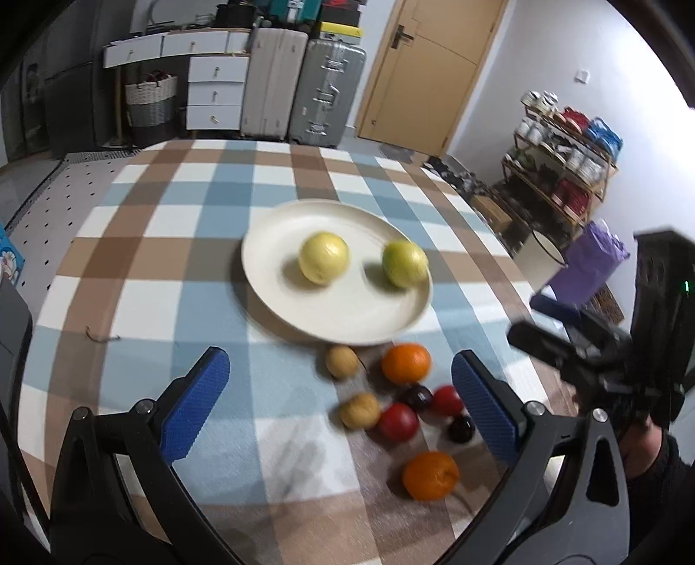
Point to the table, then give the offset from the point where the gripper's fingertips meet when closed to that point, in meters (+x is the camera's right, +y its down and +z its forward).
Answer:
(174, 243), offset (-0.184, -0.067, 0.125)

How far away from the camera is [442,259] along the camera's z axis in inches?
14.33

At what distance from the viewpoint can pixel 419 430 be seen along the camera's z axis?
187 millimetres

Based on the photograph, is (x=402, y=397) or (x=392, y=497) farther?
(x=402, y=397)

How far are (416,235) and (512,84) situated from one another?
259.9 cm

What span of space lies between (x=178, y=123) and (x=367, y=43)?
165.4 centimetres

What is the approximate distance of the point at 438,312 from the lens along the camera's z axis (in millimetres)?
288

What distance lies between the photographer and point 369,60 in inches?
69.40

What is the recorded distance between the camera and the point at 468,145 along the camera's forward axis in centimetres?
237.8

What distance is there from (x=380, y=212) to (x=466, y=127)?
2.799 meters

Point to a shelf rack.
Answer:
(565, 152)

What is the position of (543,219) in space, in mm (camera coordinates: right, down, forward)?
(1256, -327, 1277)

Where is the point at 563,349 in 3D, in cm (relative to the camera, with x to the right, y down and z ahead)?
(12.3, 4.2, 10.4)

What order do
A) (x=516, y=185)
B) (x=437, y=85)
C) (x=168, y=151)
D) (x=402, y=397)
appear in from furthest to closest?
(x=437, y=85) > (x=516, y=185) > (x=168, y=151) > (x=402, y=397)

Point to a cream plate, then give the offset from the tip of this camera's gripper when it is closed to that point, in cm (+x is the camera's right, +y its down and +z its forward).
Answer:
[348,317], offset (0.8, 0.7, 11.7)

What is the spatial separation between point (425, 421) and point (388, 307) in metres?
0.121

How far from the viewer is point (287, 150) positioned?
49.3cm

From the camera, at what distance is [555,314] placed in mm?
182

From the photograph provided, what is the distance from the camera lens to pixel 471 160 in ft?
7.756

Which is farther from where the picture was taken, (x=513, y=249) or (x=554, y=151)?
(x=513, y=249)
